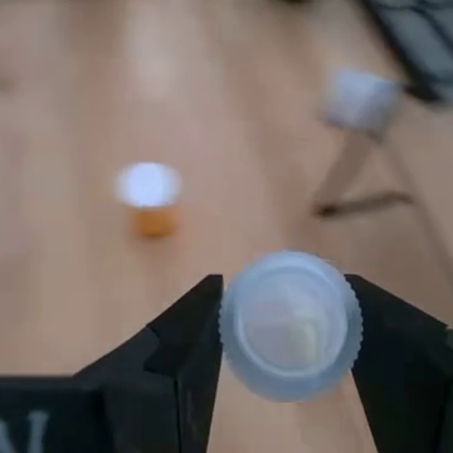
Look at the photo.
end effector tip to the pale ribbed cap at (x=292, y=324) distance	2 centimeters
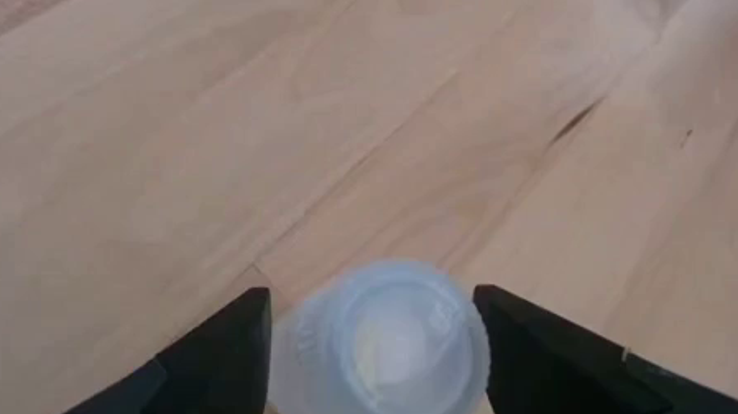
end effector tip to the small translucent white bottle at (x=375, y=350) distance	2 centimeters
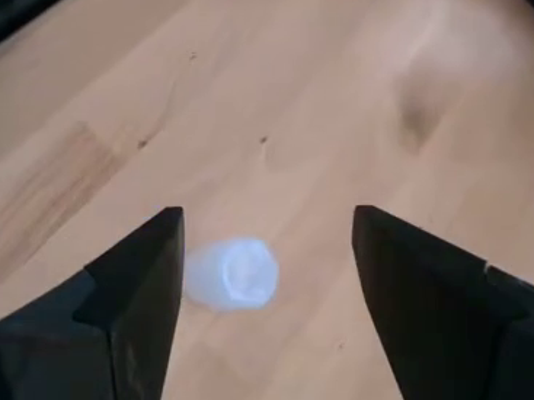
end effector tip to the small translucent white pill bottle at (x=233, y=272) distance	11 centimeters
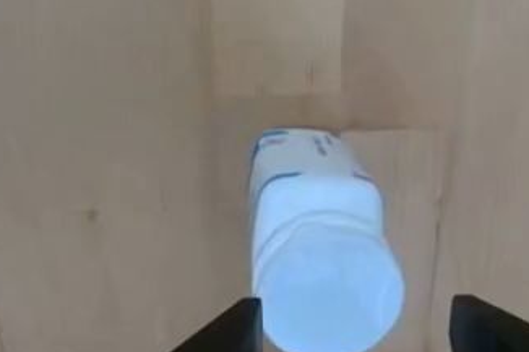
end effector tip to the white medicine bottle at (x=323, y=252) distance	3 centimeters
